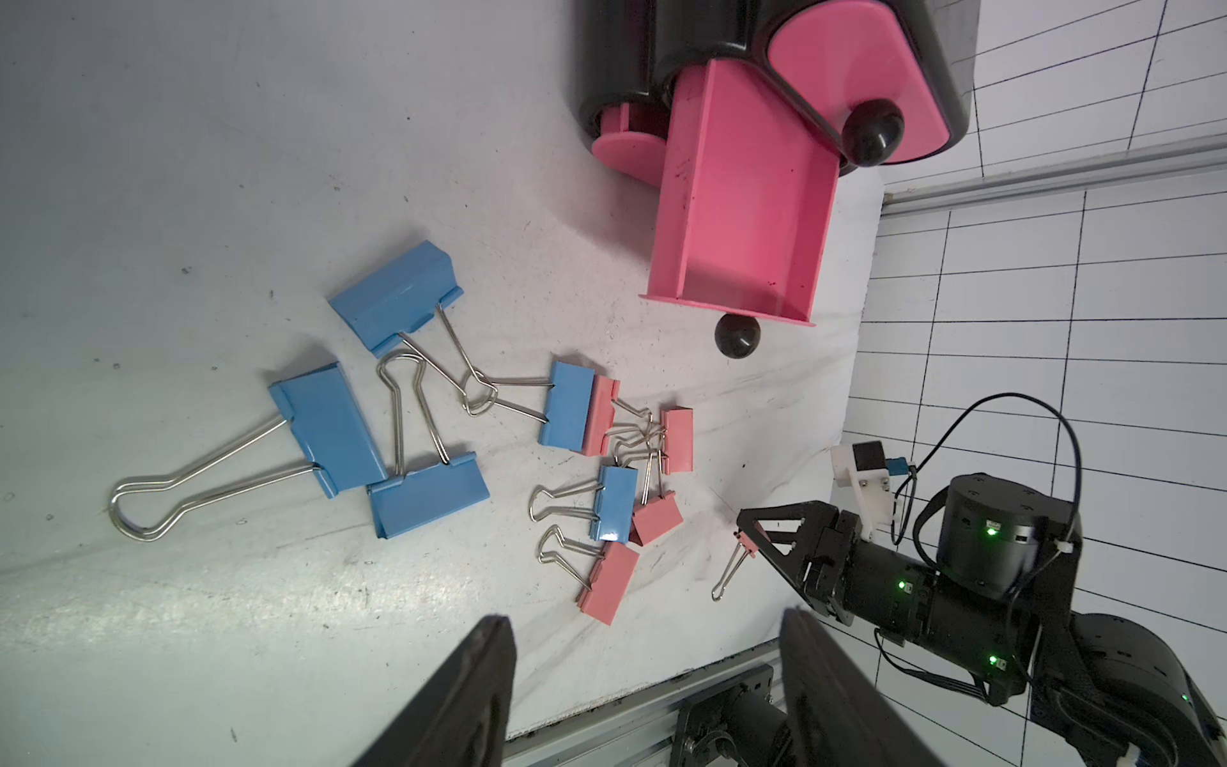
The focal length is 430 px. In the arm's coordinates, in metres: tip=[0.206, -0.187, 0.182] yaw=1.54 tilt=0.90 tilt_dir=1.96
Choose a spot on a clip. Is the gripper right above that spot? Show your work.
Clip: at (317, 406)
Where the gripper would land: (380, 472)
Offset right in the image ~ -0.019 m
Offset up in the image ~ 0.030 m
Image right, in the arm's axes = (cos(yaw), sin(yaw)) = (cos(1.54), sin(1.54)) = (0.031, 1.000)
Image up, in the arm's axes = (-sin(yaw), cos(yaw)) = (-1.000, 0.031)
Move = offset right * image right + offset up * image up = -0.019 * (0.031, 1.000) + 0.030 * (-1.000, 0.031) = (-0.031, -0.018) m
Goal = tip + move = (0.206, -0.187) + (-0.031, -0.018) = (0.175, -0.205) m
Distance to move = sqrt((-0.031)**2 + (-0.018)**2) = 0.036 m
Lined up (within 0.02 m)? 0.036 >= 0.02, so no
